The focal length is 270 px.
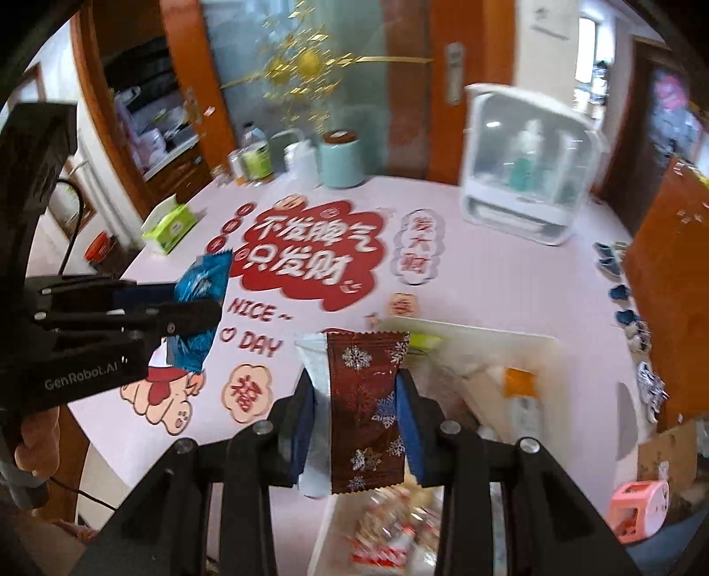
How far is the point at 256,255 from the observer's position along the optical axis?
20.53 inches

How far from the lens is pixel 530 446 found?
6.0 centimetres

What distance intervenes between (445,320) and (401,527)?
294mm

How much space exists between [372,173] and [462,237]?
37.0 centimetres

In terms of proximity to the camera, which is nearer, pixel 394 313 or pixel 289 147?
pixel 394 313

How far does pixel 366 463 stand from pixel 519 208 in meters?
0.516

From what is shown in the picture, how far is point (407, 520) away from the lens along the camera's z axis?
20.2 cm

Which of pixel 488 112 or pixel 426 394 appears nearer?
pixel 426 394

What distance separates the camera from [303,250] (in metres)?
0.515

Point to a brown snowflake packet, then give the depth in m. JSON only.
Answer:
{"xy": [365, 398], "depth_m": 0.107}

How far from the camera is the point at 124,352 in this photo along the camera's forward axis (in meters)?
0.070

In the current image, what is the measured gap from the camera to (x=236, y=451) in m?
0.063

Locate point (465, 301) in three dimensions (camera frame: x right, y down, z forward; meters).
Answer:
(0.178, -0.006, 0.414)

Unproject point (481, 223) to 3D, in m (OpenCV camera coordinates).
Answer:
(0.270, -0.174, 0.517)

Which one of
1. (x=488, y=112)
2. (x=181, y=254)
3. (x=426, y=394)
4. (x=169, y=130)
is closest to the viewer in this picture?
(x=426, y=394)

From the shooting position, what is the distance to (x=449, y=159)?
23.14 inches

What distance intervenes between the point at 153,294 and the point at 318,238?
0.422 metres

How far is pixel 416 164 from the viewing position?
0.652 meters
